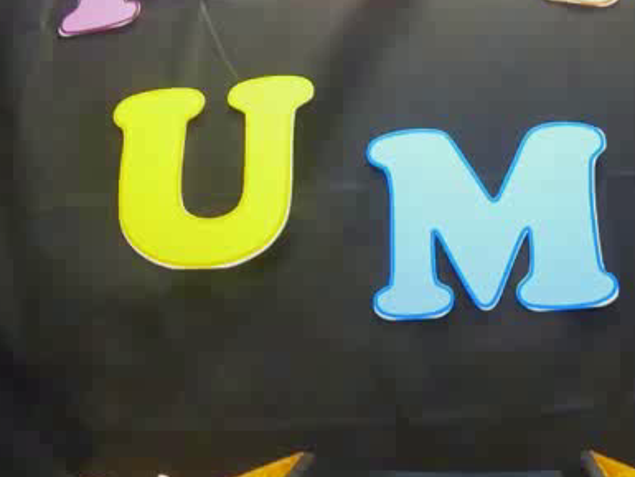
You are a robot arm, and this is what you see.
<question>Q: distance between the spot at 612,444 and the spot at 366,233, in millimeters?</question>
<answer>534 millimetres</answer>
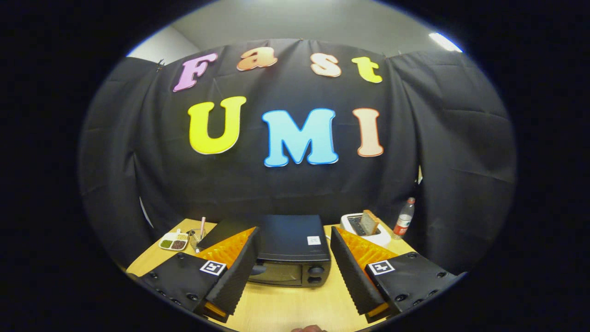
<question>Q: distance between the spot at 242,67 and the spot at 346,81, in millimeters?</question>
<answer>673 millimetres</answer>
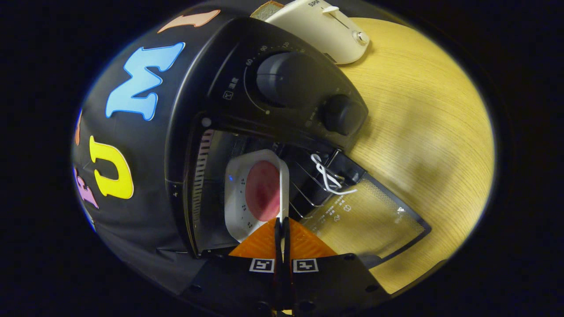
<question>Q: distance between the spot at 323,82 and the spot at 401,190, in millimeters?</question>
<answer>155 millimetres</answer>
